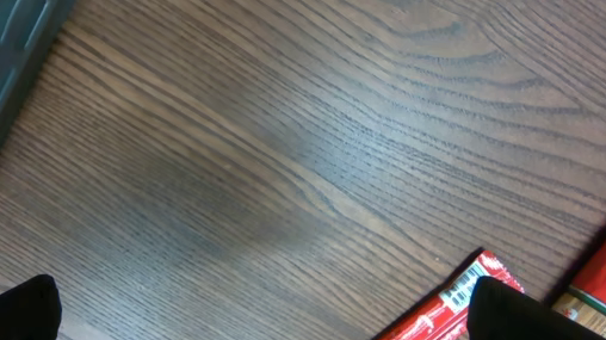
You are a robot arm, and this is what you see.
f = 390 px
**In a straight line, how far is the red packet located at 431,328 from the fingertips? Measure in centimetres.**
19.7 cm

